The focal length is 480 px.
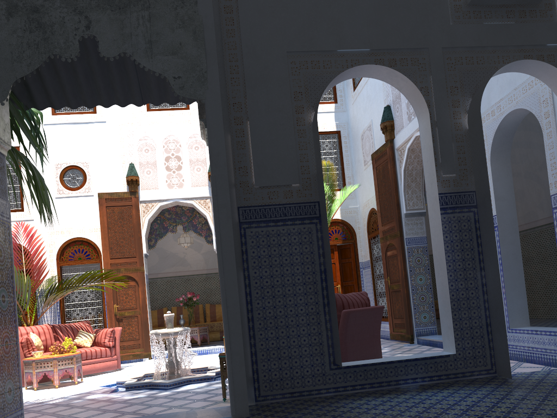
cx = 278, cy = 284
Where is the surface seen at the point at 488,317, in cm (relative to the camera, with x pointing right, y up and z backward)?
(124, -20, -283)

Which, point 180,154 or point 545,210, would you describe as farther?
point 180,154

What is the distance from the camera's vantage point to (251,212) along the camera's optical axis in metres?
2.69

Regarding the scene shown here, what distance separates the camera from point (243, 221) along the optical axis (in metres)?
2.69

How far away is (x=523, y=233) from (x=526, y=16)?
15.7ft

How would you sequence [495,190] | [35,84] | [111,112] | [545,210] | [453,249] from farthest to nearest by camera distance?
[111,112] → [545,210] → [495,190] → [35,84] → [453,249]

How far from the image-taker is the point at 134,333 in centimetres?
699

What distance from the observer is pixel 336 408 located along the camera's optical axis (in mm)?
2343

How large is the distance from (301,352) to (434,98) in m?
1.71

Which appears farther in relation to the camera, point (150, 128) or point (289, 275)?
point (150, 128)

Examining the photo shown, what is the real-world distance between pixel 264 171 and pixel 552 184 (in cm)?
200

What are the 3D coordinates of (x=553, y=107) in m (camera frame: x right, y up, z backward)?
(1.82, 1.17, -3.16)

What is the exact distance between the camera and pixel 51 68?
10.1 feet

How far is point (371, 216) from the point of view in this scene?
7.07 meters

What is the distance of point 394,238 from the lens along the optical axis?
5921 mm

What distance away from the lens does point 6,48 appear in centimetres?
230

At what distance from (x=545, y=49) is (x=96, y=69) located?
2.86 m

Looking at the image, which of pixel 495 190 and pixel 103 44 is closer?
pixel 103 44

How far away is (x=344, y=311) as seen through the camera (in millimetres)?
3302

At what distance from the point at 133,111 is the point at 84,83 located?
14.3 feet

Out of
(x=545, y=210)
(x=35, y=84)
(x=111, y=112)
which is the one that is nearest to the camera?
(x=35, y=84)

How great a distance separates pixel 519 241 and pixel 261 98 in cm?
249

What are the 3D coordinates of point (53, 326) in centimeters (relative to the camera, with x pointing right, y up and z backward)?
(-284, -54, -600)
